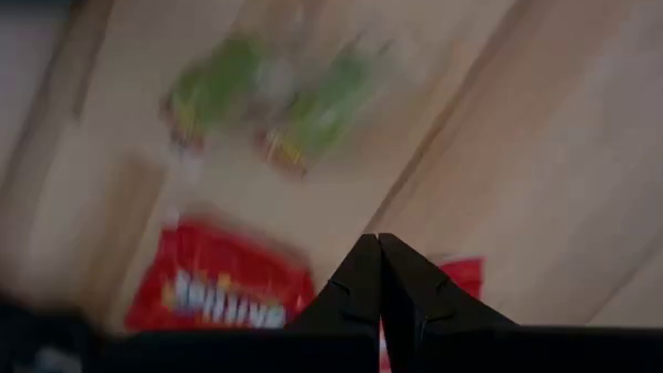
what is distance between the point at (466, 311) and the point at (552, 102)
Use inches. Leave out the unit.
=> 5.1
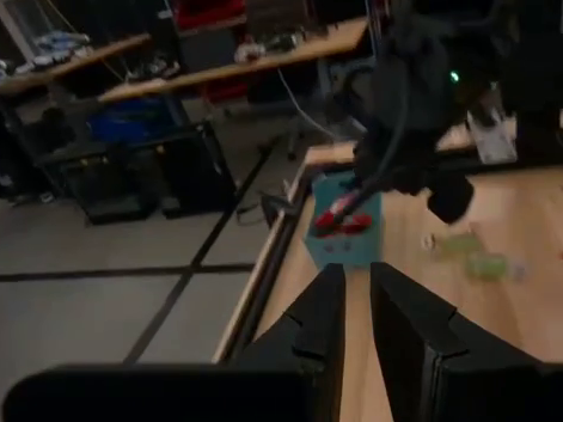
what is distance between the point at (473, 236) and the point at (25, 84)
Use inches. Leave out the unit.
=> 135.4
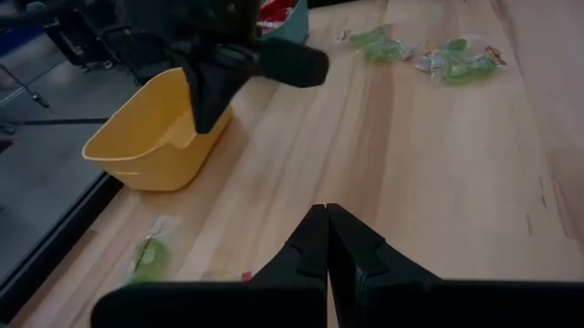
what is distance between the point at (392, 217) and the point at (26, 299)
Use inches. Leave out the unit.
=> 12.2
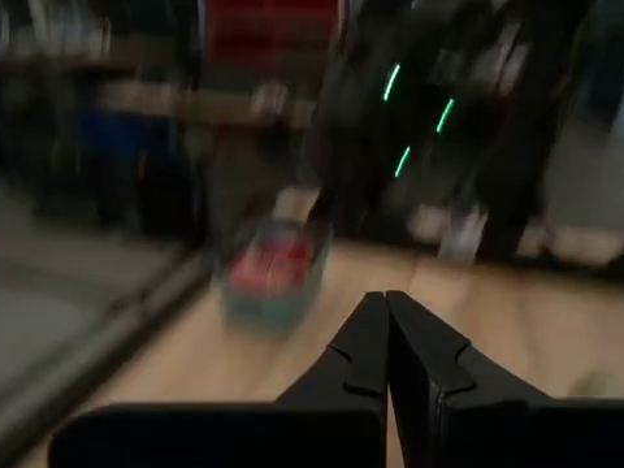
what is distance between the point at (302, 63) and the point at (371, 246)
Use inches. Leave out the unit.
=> 113.3
